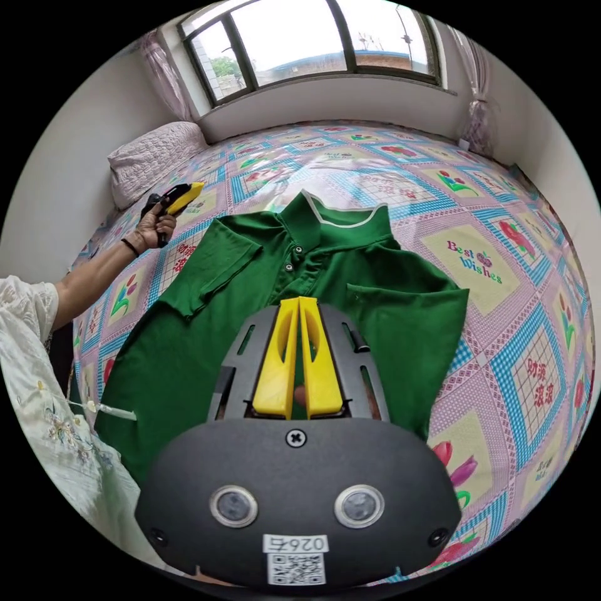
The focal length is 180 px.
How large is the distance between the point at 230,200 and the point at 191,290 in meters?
0.348

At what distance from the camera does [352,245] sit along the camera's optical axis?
26.8 centimetres

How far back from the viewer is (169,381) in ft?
0.752

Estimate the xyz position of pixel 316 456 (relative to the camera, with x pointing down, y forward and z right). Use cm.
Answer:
(4.4, 4.0, 0.4)

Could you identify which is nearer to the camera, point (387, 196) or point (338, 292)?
point (338, 292)

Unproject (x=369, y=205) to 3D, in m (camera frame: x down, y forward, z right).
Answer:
(-0.221, 0.343, 0.150)

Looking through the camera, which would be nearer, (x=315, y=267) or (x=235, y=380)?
(x=235, y=380)

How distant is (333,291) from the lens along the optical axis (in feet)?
0.806

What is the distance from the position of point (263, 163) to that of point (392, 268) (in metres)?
0.716

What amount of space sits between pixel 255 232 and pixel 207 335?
0.744 feet

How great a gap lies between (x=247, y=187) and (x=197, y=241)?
257mm

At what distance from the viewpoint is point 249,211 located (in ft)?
1.364

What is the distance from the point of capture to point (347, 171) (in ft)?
1.430

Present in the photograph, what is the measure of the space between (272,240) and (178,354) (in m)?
0.269

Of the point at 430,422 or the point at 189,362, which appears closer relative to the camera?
the point at 430,422

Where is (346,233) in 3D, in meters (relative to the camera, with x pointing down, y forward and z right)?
(-0.123, 0.289, 0.077)

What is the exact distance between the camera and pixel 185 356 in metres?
0.246

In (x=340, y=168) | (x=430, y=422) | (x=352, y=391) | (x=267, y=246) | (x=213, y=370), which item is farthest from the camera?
(x=340, y=168)

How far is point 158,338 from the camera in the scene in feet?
0.889

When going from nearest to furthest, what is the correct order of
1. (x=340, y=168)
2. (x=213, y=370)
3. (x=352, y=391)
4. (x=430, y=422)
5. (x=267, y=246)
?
(x=352, y=391) → (x=430, y=422) → (x=213, y=370) → (x=267, y=246) → (x=340, y=168)

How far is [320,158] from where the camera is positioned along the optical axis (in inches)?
20.64

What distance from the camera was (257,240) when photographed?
34.0cm

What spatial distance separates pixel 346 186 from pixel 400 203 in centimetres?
14.9
